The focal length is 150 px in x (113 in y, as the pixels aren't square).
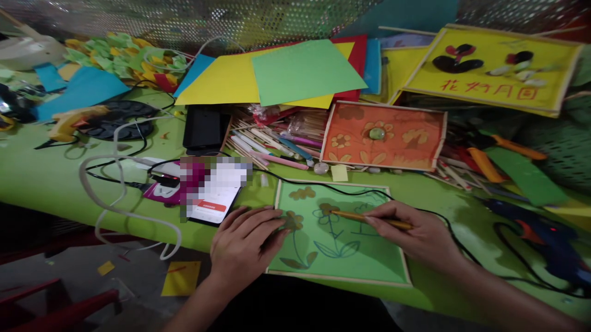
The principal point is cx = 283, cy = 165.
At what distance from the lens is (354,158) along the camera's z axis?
28.3 cm

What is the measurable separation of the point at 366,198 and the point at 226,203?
247 mm

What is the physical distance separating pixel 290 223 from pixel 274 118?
10.64 inches

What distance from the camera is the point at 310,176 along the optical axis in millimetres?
280

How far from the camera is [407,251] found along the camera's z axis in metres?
0.18

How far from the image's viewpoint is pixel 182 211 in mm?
228

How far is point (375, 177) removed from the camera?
283mm

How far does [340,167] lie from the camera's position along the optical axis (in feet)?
0.91

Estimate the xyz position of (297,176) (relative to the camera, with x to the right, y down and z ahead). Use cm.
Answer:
(2.7, 2.7, 28.0)

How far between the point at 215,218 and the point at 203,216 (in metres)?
0.02

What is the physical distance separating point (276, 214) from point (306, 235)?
0.07 m

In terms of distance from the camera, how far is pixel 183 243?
23.1cm

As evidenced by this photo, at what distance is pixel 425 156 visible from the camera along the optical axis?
0.895ft

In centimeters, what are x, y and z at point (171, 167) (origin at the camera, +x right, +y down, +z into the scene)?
(-16.2, 0.3, 21.2)

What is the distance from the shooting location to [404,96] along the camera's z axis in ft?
0.96

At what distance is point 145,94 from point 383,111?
23.40 inches

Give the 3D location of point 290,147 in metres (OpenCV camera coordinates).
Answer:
(0.014, -0.051, 0.298)

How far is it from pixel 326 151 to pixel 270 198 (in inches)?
6.26

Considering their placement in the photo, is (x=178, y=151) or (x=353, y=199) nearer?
(x=353, y=199)
